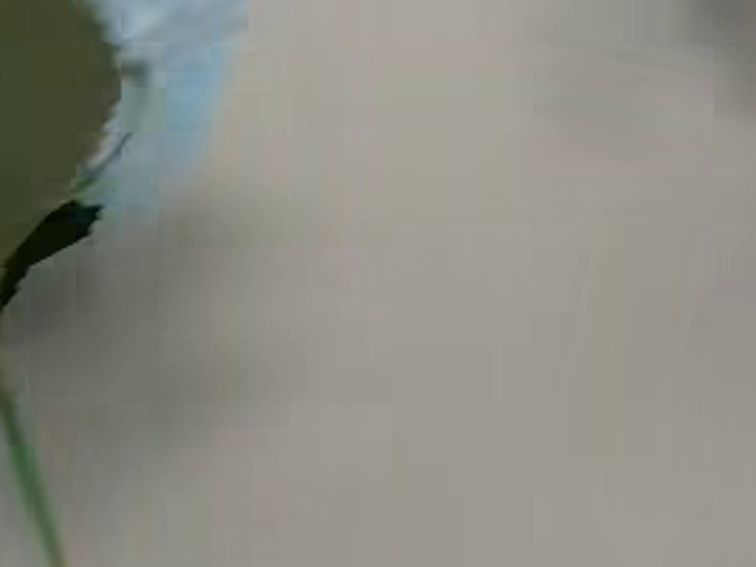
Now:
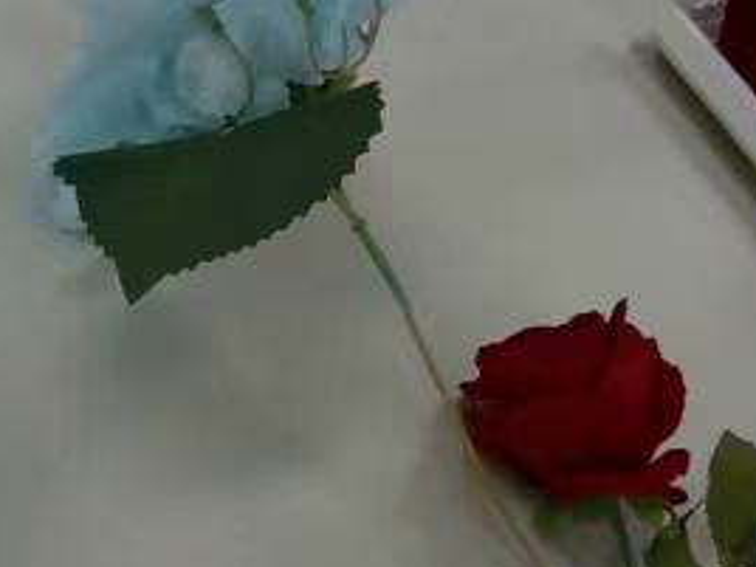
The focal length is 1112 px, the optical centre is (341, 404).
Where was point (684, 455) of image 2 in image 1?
out of view
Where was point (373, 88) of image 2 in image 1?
out of view
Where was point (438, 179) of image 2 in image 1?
out of view
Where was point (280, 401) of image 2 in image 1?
out of view
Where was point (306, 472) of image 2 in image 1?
out of view
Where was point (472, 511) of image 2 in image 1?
out of view
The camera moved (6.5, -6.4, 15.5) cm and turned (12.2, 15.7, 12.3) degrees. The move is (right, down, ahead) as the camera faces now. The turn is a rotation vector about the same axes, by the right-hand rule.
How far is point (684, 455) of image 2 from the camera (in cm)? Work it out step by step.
Match in image 1: out of view, so can't triangulate
Depth by eye ≈ 40.0 cm
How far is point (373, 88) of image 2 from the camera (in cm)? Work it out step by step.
Match in image 1: out of view, so can't triangulate
Depth by eye ≈ 31.0 cm
